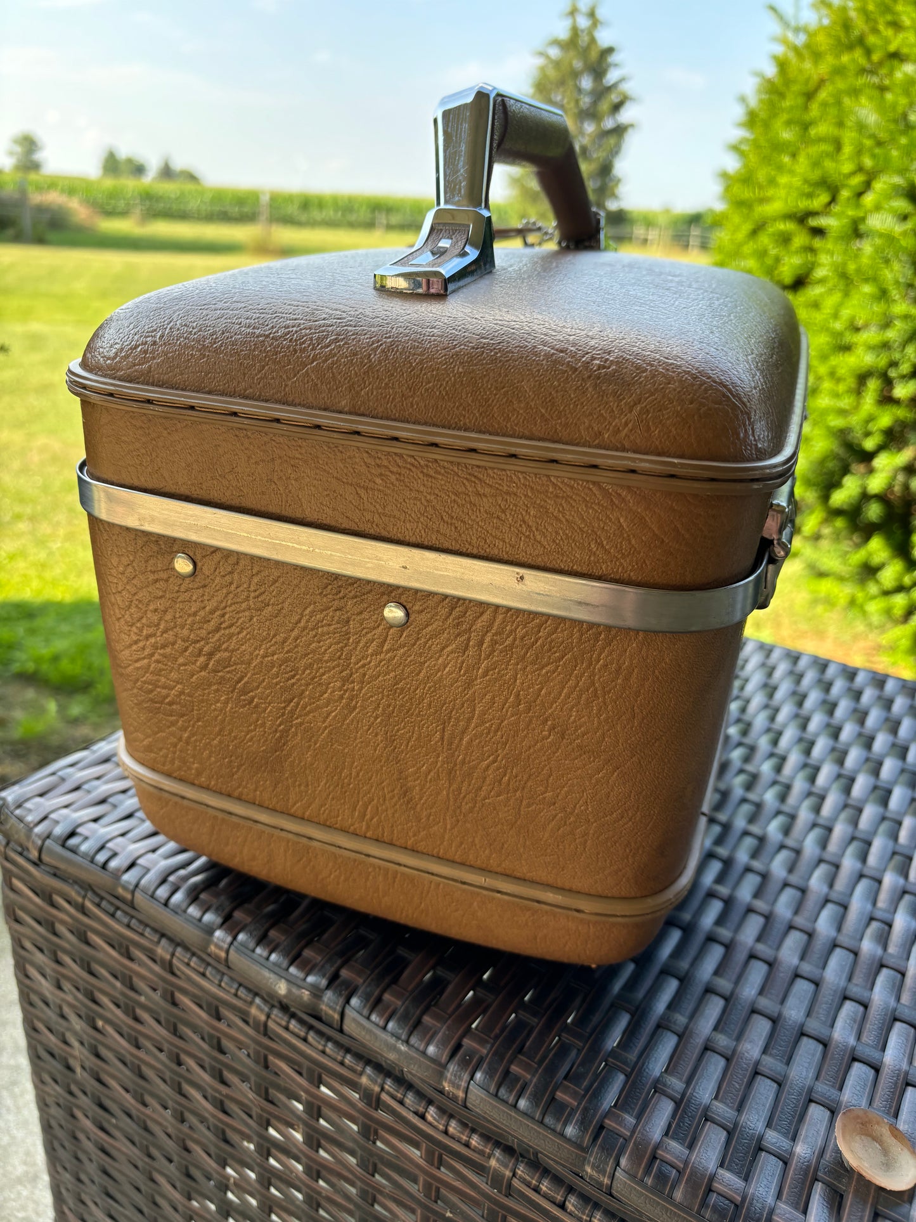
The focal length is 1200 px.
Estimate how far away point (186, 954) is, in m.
0.477
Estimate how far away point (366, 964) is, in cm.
45.8
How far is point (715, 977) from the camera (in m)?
0.464
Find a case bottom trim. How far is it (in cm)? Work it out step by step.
Location: (416, 858)
Edge pixels: (122, 765), (669, 907)
Size in the image = sqrt((669 - 122)^2 + (907 - 765)^2) = 565 px
Real size: about 20.4 cm
Depth = focal length * real size / size in the image = 1200 * 20.4 / 565 = 43.3 cm
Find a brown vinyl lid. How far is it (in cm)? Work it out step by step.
Location: (487, 352)
Edge pixels: (101, 328), (795, 367)
Size in the image = sqrt((795 - 101)^2 + (367 - 328)^2) = 695 px
Real size: about 22.4 cm
Depth = focal length * real size / size in the image = 1200 * 22.4 / 695 = 38.7 cm
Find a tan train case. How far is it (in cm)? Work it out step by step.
Location: (441, 557)
Edge pixels: (386, 912), (520, 99)
Size in the image = sqrt((520 - 386)^2 + (912 - 99)^2) = 824 px
Real size: about 27.6 cm
Depth = focal length * real size / size in the image = 1200 * 27.6 / 824 = 40.2 cm
